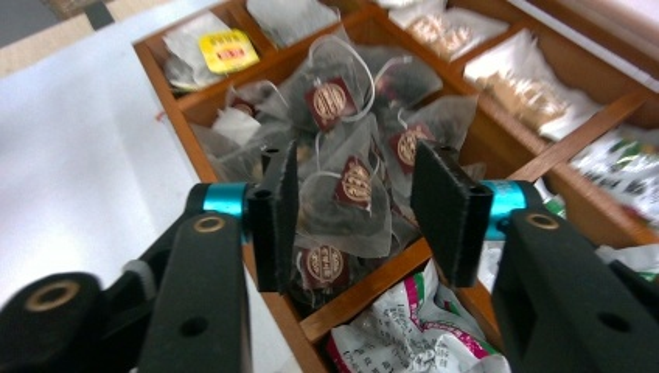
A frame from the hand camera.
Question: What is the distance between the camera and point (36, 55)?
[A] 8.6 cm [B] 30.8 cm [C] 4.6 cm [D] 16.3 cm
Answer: [B]

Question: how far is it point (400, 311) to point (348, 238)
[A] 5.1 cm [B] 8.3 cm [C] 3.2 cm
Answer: [C]

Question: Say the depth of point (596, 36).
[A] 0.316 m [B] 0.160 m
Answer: [B]

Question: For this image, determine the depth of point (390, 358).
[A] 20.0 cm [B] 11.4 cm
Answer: [B]

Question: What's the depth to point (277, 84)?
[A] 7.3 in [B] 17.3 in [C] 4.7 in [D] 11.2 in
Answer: [A]

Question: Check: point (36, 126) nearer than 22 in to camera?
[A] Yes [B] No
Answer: [A]

